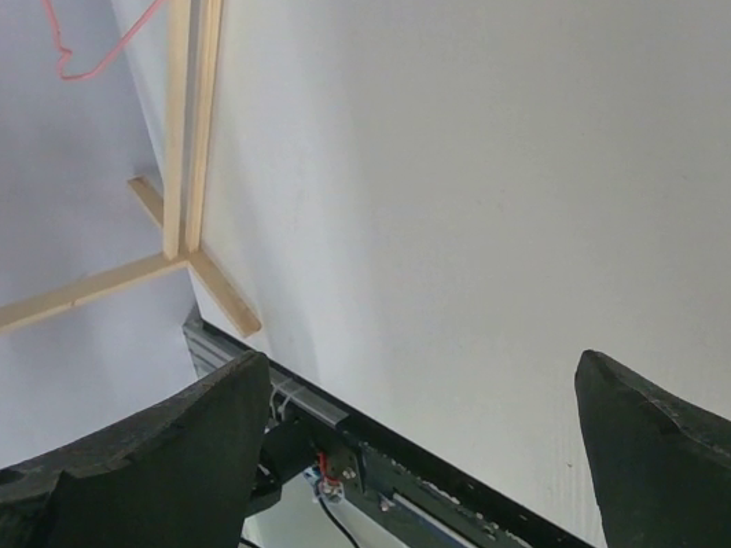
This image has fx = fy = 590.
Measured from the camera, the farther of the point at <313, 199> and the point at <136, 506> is the point at <313, 199>.
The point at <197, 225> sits 0.730 meters from the camera.
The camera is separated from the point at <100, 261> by 0.838 meters.
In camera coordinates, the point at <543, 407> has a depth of 0.412 meters.
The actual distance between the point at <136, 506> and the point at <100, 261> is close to 0.823 meters.
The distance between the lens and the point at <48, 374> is 0.834 meters.
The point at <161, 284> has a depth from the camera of 0.902 meters.
